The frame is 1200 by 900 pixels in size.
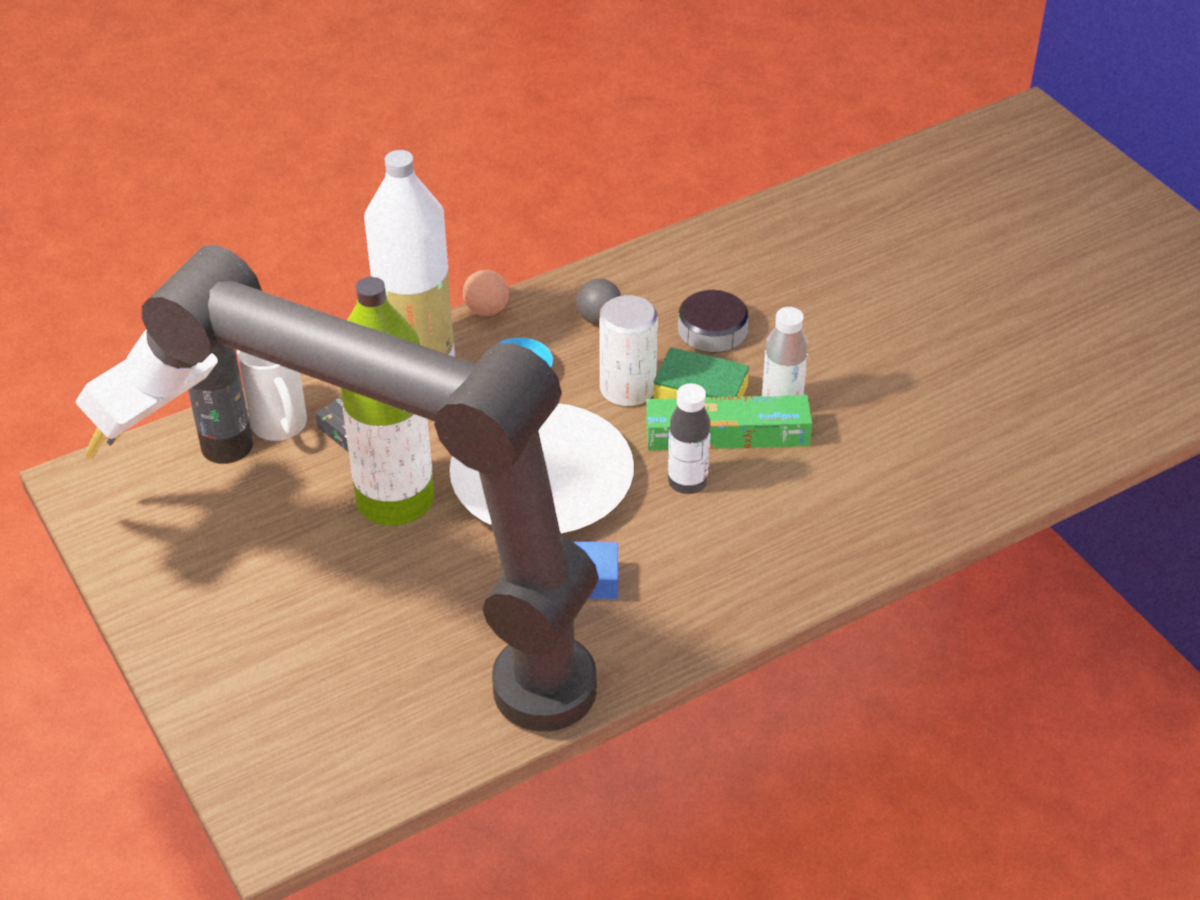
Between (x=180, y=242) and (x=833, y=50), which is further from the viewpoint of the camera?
(x=833, y=50)

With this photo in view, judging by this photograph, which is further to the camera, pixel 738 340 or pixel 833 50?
pixel 833 50

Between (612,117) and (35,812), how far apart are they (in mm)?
1864

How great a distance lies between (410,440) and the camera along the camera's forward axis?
2.054 metres

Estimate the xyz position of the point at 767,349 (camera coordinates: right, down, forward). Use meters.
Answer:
(0.192, -0.115, 2.200)

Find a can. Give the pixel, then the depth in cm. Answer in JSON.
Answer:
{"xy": [713, 321], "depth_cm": 232.0}

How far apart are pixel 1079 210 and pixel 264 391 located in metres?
1.096

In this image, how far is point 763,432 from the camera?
2.199m

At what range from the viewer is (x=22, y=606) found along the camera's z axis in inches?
118.07

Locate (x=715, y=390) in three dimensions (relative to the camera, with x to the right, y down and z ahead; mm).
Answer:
(134, -69, 2238)

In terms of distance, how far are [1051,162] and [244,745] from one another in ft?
4.465

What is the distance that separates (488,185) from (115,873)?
1.612 m

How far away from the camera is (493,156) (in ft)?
12.510

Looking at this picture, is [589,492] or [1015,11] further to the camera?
[1015,11]

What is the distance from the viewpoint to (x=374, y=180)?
3760 millimetres

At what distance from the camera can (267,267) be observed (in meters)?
3.575

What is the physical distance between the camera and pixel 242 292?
6.010 feet

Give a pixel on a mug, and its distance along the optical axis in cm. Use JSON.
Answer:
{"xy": [272, 398], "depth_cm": 218.1}

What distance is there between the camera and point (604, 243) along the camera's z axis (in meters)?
3.621
